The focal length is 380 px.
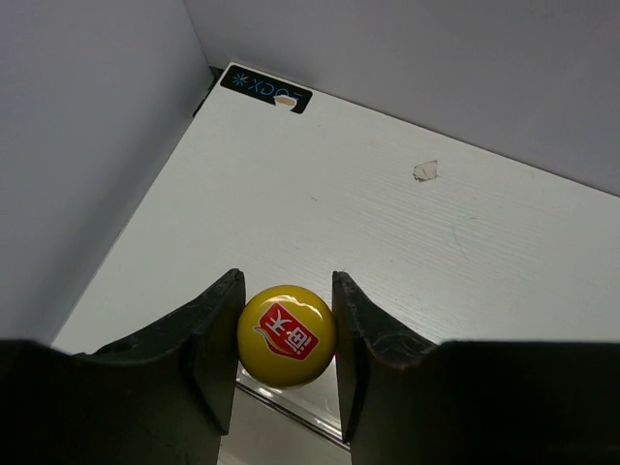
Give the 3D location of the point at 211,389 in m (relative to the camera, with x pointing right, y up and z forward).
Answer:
(-0.022, -0.037, 0.092)

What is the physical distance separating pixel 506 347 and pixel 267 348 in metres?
0.09

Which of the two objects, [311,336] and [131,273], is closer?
[311,336]

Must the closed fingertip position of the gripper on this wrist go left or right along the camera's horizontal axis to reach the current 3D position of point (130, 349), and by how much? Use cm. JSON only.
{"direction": "left", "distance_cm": 2.8}

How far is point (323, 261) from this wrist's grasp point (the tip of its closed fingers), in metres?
0.23

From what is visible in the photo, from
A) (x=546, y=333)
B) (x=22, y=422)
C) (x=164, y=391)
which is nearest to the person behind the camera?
(x=22, y=422)

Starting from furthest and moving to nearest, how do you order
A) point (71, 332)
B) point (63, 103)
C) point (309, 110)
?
point (309, 110), point (71, 332), point (63, 103)

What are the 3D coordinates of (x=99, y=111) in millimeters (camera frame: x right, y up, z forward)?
(-196, 120, 364)

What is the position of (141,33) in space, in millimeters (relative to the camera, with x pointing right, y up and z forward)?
(-160, 202, 375)

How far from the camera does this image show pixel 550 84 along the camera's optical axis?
314mm

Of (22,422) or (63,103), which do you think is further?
(63,103)

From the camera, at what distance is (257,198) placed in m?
0.41

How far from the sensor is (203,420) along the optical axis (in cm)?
8.7

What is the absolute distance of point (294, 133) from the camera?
43.1 centimetres

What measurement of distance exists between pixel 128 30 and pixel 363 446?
1.351ft

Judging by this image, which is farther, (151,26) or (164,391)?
(151,26)

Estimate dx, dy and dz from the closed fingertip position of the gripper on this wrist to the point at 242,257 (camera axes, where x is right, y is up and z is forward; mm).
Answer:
(-55, -5, 237)

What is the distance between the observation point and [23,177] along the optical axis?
12.54 inches

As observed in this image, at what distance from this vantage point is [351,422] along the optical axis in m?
0.08

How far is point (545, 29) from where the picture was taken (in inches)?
10.94

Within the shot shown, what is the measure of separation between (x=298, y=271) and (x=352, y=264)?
5.3cm

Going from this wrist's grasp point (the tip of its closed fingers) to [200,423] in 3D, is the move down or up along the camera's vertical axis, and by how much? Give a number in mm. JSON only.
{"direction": "down", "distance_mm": 25}

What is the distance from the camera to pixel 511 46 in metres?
0.30

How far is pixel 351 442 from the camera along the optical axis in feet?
0.27

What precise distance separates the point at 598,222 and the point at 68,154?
0.52m

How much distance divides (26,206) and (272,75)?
0.977 ft

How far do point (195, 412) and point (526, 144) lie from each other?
413 mm
